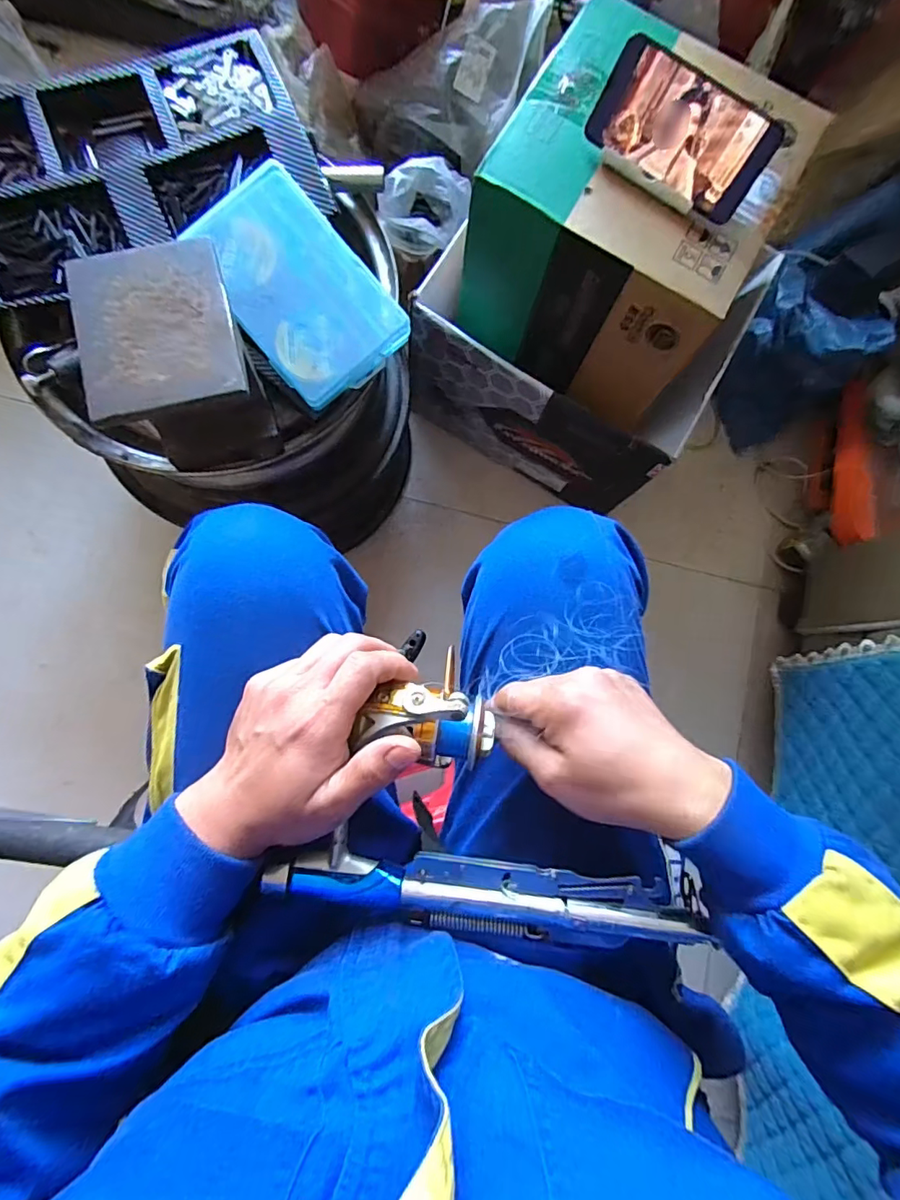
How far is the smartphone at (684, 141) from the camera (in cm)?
46.8
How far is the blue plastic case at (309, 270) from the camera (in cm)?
46.6
